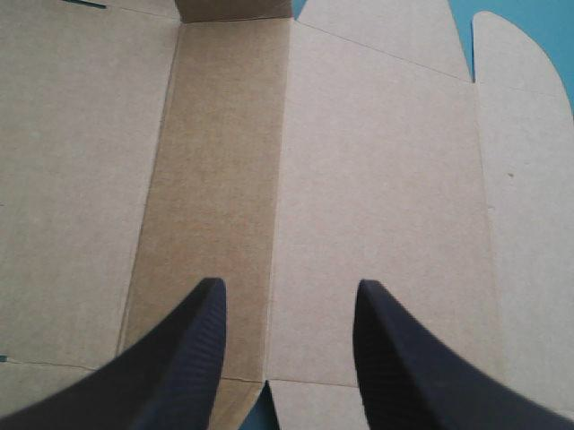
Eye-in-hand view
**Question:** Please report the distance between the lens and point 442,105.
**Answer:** 0.404 m

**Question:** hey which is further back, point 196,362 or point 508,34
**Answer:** point 508,34

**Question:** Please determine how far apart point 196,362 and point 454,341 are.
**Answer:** 0.284 m

